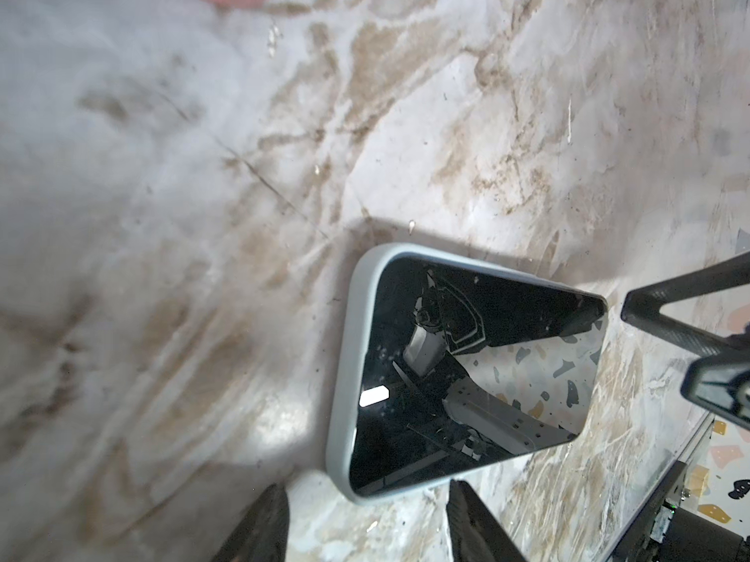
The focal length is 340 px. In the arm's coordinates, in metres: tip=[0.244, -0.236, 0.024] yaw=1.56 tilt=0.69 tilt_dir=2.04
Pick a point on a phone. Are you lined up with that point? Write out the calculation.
Phone: at (471, 344)
Spot straight below the gripper: (354, 497)
Gap right in the image ≈ 0.049 m
Gap up in the image ≈ 0.037 m
Image right, in the arm's axes = (cos(yaw), sin(yaw)) = (cos(1.56), sin(1.56)) = (0.011, 1.000)
Image up, in the arm's axes = (-sin(yaw), cos(yaw)) = (-1.000, 0.011)
Move = gap right * image right + gap up * image up = 0.049 * (0.011, 1.000) + 0.037 * (-1.000, 0.011) = (-0.036, 0.049) m
Target = tip + move = (0.244, -0.236) + (-0.036, 0.049) = (0.208, -0.187) m
Distance to move = sqrt((-0.036)^2 + 0.049^2) = 0.061 m
Lined up (within 0.02 m)? 0.061 >= 0.02, so no
